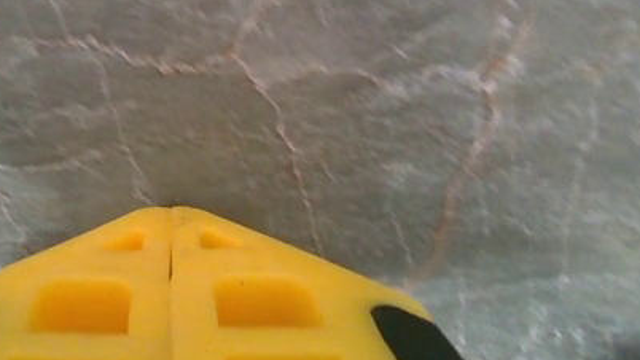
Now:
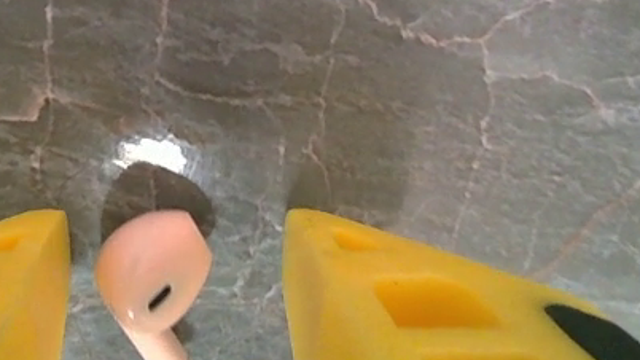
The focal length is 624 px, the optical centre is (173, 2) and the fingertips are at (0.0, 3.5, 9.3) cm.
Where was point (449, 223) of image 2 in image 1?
[306, 234]
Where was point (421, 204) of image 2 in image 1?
[268, 222]
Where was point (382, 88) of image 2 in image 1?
[171, 122]
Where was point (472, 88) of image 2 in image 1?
[250, 101]
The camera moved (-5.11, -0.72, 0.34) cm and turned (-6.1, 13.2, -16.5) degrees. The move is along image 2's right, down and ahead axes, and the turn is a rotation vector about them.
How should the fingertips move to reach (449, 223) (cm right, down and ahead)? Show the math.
Same point in image 1: (306, 234)
Lens distortion: small
Corrected for the turn = (306, 234) rotated by (6.1, -13.2, 16.5) degrees = (102, 166)
Parallax in x = 102 − 449 = -347 px
Pixels from centre = 102 − 173 = -71 px
Depth = (focal length × move right − pixels from centre × move ahead) ÷ parallax = (624 × (-5.11) − (-71) × 0.34) ÷ (-347) = (-3188.64 − (-24.14)) ÷ (-347) = -3164.5 ÷ (-347) = 9.1 cm
Right of the camera = (x − centre x) × depth ÷ focal length = (449 − 173) × 9.1 ÷ 624 = 4.0 cm
Down from the camera = (y − centre y) × depth ÷ focal length = (223 − 2) × 9.1 ÷ 624 = 3.2 cm
Offset = (right, down, depth) − fingertips = (4.0, 3.2, 9.1) − (0.0, 3.5, 9.3) = (4.0, -0.3, -0.2) cm
Would the fingertips close on that exact spot? maybe
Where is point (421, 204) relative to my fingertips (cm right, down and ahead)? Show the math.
Same point in image 1: (268, 222)
Lens distortion: small
Corrected for the turn = (268, 222) rotated by (6.1, -13.2, 16.5) degrees = (69, 148)
Parallax in x = 69 − 421 = -352 px
Pixels from centre = 69 − 173 = -104 px
Depth = (focal length × move right − pixels from centre × move ahead) ÷ parallax = (624 × (-5.11) − (-104) × 0.34) ÷ (-352) = (-3188.64 − (-35.36)) ÷ (-352) = -3153.28 ÷ (-352) = 9.0 cm
Right of the camera = (x − centre x) × depth ÷ focal length = (421 − 173) × 9.0 ÷ 624 = 3.6 cm
Down from the camera = (y − centre y) × depth ÷ focal length = (204 − 2) × 9.0 ÷ 624 = 2.9 cm
Offset = (right, down, depth) − fingertips = (3.6, 2.9, 9.0) − (0.0, 3.5, 9.3) = (3.6, -0.6, -0.3) cm
Would the fingertips close on that exact spot? maybe
